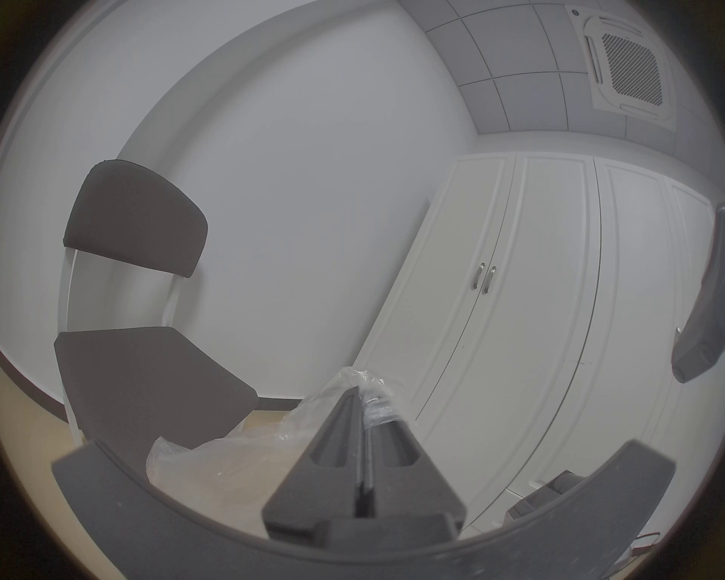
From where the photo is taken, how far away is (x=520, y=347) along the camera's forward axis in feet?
1.644

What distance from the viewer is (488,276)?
646 millimetres

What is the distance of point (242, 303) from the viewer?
0.707 metres

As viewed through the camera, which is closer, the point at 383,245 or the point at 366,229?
the point at 366,229

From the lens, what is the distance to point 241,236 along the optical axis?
2.110 feet

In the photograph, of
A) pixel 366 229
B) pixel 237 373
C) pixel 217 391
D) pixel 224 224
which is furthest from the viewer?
pixel 366 229

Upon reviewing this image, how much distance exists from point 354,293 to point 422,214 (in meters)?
0.734

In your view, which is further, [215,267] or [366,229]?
[366,229]

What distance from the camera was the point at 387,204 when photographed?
1.042 meters

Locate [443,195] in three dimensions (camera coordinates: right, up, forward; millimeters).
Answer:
(434, 508, 928)

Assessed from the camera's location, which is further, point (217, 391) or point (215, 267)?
point (215, 267)

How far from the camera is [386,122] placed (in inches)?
34.54

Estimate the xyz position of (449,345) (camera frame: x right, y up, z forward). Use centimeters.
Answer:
(31.9, -20.1, 66.4)

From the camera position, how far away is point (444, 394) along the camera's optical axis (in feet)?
1.981

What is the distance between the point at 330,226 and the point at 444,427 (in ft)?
3.066

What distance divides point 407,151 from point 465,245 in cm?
73.4

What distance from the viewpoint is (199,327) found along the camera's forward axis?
61.1 cm

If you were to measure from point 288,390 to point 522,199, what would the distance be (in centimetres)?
146.7

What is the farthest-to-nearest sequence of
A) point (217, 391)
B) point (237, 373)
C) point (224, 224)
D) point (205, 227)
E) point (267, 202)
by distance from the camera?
point (237, 373) > point (267, 202) > point (224, 224) > point (205, 227) > point (217, 391)

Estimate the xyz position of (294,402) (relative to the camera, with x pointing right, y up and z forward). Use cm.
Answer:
(-38.9, -64.7, 99.6)

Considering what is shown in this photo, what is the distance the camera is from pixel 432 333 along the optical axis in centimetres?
72.6

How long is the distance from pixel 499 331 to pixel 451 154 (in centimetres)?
146.3

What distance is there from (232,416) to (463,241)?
96.5cm
